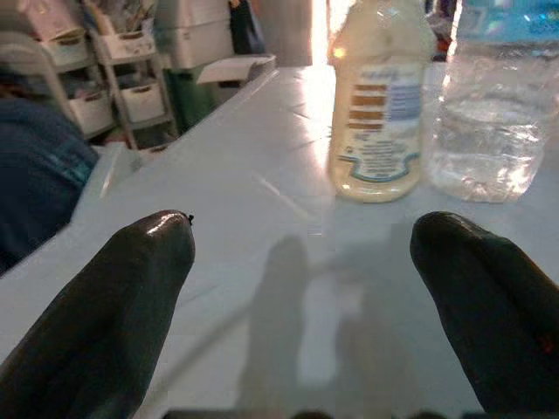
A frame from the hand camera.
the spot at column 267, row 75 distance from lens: 66 centimeters.
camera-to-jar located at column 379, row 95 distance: 20 centimeters.
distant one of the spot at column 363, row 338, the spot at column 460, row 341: The spot at column 363, row 338.
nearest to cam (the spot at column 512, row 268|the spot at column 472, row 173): The spot at column 512, row 268.
